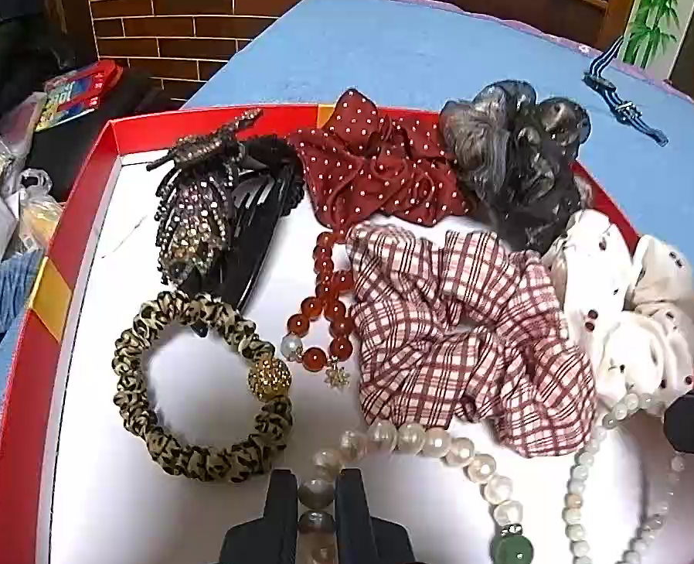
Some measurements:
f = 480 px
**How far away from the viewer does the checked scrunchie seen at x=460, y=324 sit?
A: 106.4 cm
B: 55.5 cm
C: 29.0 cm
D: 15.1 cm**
D: 15.1 cm

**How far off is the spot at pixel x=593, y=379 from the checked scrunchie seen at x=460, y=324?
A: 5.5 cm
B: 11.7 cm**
A: 5.5 cm

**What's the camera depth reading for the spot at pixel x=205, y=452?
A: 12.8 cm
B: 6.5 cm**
A: 12.8 cm

